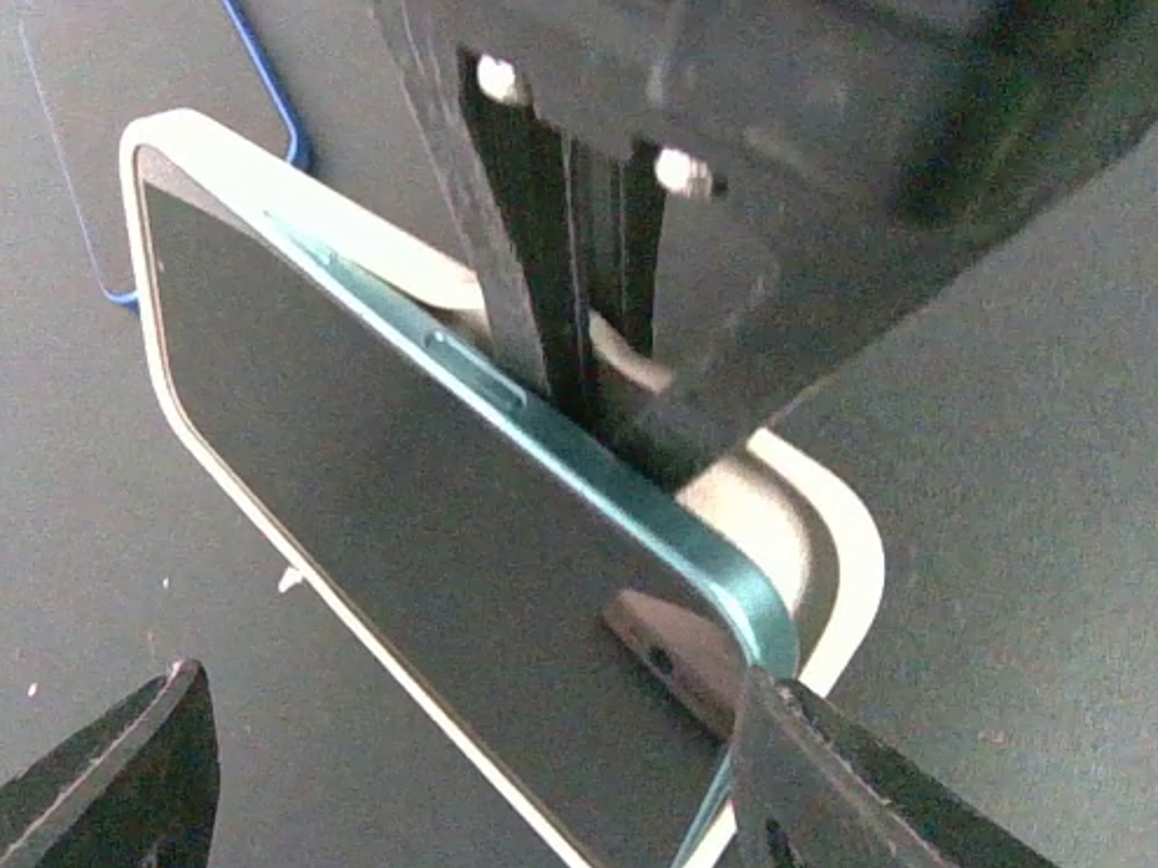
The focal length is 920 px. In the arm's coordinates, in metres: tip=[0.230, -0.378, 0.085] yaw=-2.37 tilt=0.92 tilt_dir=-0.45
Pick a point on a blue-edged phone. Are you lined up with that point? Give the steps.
Blue-edged phone: at (462, 525)
Spot straight below the gripper: (582, 742)
Offset right in the image: about -0.011 m
Offset up in the image: about 0.027 m
Image right, in the arm's axes = (cos(yaw), sin(yaw)) = (cos(-2.37), sin(-2.37)) = (-0.717, -0.697)
Image up, in the arm's axes = (-sin(yaw), cos(yaw)) = (0.697, -0.717)
Move = offset right * image right + offset up * image up = -0.011 * (-0.717, -0.697) + 0.027 * (0.697, -0.717) = (0.027, -0.012) m
Target = tip + move = (0.230, -0.378) + (0.027, -0.012) = (0.257, -0.390) m
Distance to move = sqrt(0.027^2 + (-0.012)^2) = 0.030 m
Lined up (within 0.02 m)? 0.030 >= 0.02, so no
